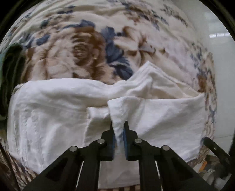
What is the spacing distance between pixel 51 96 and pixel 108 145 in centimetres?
10.6

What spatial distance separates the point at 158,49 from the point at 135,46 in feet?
0.221

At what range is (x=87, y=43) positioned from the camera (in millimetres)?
151

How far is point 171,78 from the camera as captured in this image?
181 millimetres

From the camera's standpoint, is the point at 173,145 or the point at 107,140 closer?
the point at 107,140

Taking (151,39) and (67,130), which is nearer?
(67,130)

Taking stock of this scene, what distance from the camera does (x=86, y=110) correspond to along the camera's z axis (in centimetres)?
12.6

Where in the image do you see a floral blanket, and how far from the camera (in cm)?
[88, 48], 15.1 cm

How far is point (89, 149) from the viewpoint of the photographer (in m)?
0.067

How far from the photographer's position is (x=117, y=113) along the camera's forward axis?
11.6 cm

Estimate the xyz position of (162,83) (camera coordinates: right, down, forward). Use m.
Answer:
(0.087, -0.033, 0.164)

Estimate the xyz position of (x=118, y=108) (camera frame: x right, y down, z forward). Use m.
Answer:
(-0.001, 0.012, 0.119)

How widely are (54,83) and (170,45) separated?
0.995 ft

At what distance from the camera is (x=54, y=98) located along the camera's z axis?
0.108m

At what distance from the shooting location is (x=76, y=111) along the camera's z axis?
123mm

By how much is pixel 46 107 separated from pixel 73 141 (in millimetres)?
67

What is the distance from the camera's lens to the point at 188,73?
0.210 meters
